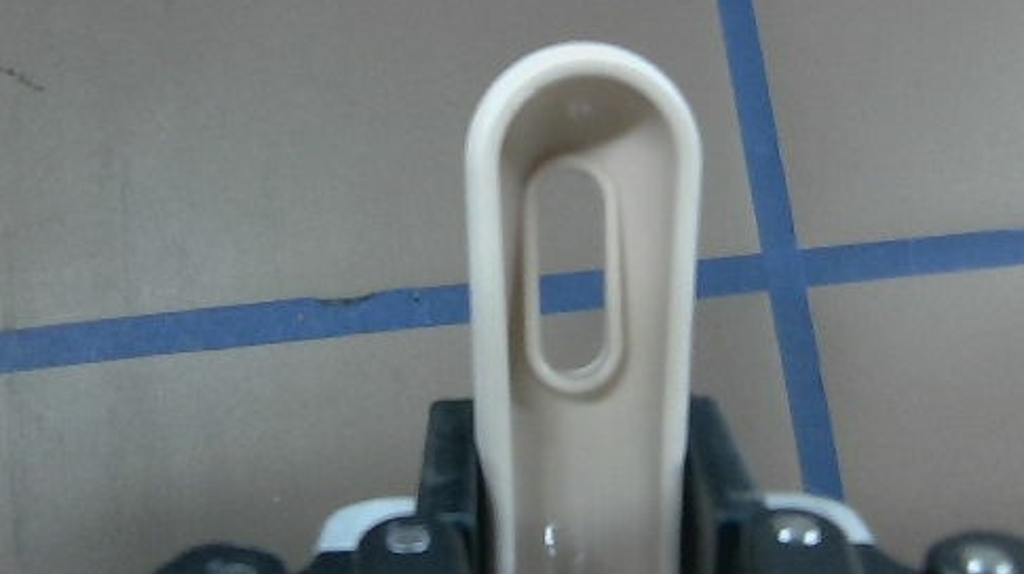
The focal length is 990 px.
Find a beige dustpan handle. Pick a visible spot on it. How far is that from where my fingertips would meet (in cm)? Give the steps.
Where the fingertips would meet: at (577, 447), depth ≈ 15.9 cm
Beige dustpan handle: at (581, 448), depth ≈ 15.3 cm
Forward = object depth - fingertip depth = 15.3 - 15.9 = -0.6 cm
Right of the fingertips ≈ 0.0 cm
Down from the fingertips ≈ -0.1 cm
Straight-line distance = √(forward² + right² + down²) = √((-0.6)² + 0.0² + (-0.1)²) = 0.6 cm
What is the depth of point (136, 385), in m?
0.233
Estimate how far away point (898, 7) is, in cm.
27.0
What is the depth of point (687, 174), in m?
0.138
